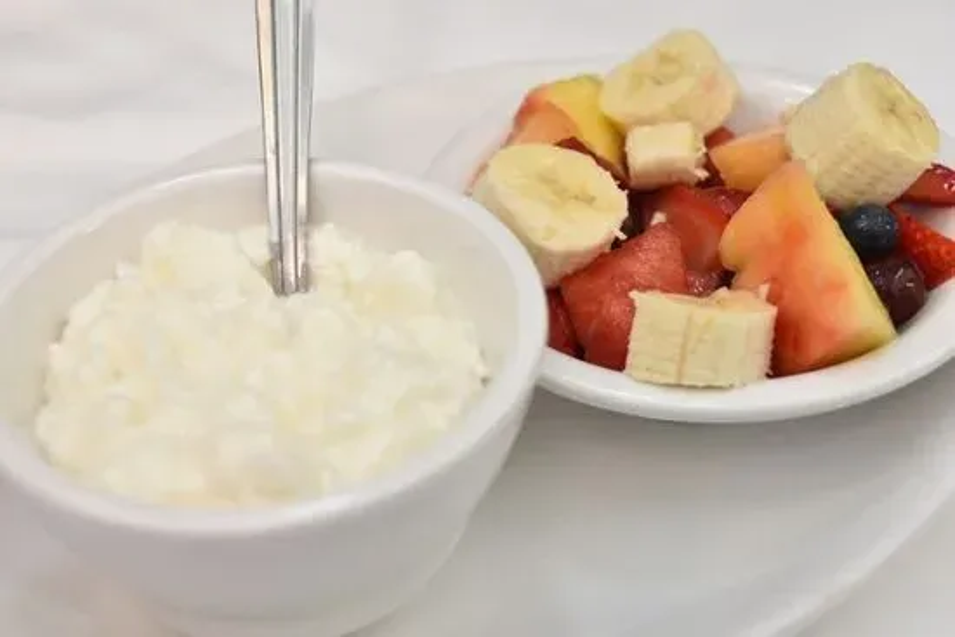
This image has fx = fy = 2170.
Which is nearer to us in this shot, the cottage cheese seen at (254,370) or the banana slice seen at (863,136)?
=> the cottage cheese
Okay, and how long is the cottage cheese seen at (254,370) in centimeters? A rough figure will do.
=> 8 centimetres
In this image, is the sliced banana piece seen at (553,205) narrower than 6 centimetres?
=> yes
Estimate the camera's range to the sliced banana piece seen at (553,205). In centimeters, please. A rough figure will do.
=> 48 centimetres
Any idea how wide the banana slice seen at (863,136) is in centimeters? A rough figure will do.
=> 3 centimetres
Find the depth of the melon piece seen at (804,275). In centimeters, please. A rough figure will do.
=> 47 centimetres
